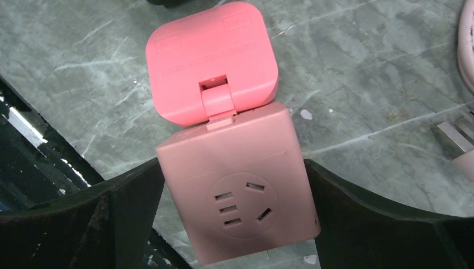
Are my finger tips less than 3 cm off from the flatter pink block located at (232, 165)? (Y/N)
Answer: N
